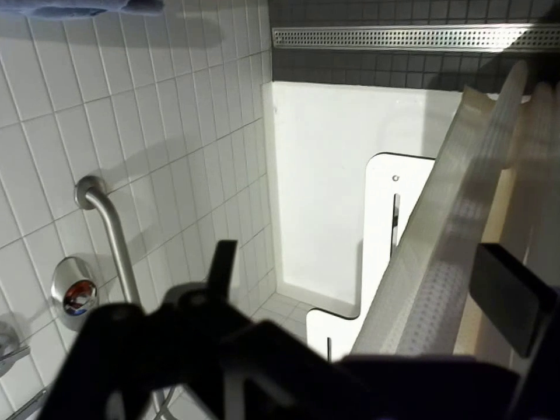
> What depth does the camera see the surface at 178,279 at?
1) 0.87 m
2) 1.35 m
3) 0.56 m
2
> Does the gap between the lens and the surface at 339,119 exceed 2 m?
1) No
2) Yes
1
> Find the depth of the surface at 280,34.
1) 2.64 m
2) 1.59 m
2
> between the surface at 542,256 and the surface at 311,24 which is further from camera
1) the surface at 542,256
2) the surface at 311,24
2
